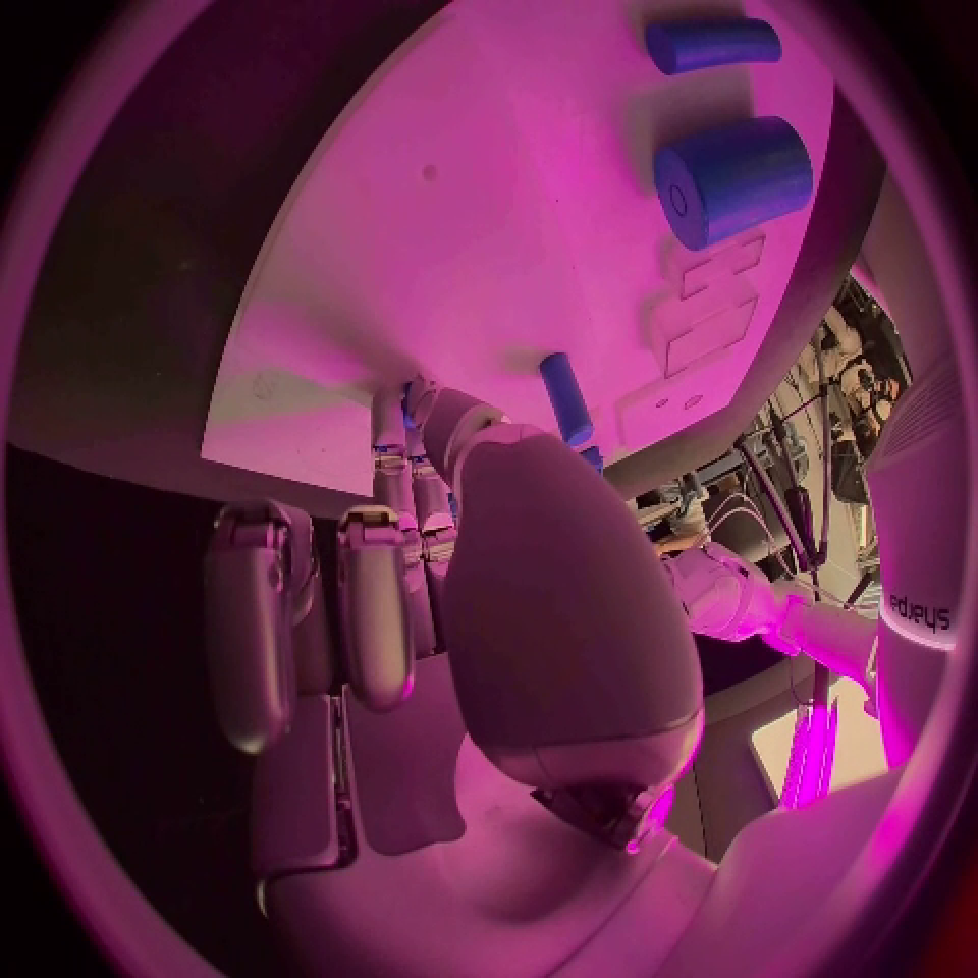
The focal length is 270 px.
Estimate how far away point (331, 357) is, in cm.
10.9
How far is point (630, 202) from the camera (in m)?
0.076
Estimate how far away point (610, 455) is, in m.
0.304
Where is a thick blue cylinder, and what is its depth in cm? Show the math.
Position in the image: (575, 426)
Edges: (550, 355), (582, 443)
Apparent span = sqrt((582 - 550)**2 + (443 - 355)**2) = 94 px
True span ~ 4.2 cm
Depth = focal length * true span / apparent span = 270 * 4.2 / 94 = 12.1 cm
